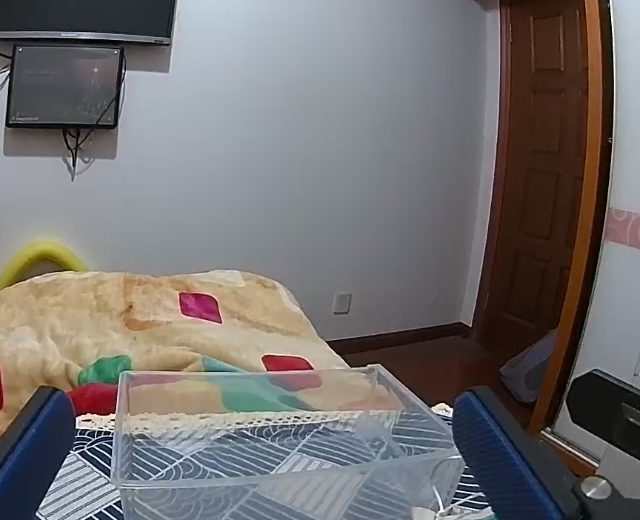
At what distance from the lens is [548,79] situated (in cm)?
194.7

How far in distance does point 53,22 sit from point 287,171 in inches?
42.11

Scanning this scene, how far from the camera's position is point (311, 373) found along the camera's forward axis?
436mm

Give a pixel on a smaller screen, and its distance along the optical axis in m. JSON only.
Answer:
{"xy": [65, 87], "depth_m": 1.255}

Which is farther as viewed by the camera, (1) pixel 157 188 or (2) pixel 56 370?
(1) pixel 157 188

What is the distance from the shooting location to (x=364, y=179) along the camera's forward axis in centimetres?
201.5

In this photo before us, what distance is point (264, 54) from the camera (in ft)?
5.416

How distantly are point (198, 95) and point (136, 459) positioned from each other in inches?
58.07

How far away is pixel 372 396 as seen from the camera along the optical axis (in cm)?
45.6

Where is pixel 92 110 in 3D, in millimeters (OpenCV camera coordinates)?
(-744, -504, 1325)

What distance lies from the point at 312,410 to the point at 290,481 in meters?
0.206

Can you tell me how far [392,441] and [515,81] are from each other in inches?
89.55

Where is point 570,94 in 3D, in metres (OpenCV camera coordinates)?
(1.219, -0.779, 1.849)

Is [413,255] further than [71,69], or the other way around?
[413,255]

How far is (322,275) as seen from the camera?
6.636 feet

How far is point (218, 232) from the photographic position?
5.686 ft

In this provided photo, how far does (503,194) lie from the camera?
226.7cm

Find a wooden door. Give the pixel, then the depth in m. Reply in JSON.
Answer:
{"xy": [535, 153], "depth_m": 2.067}

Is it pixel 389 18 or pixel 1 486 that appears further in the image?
pixel 389 18

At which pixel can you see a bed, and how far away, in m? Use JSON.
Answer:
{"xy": [147, 331], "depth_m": 0.754}
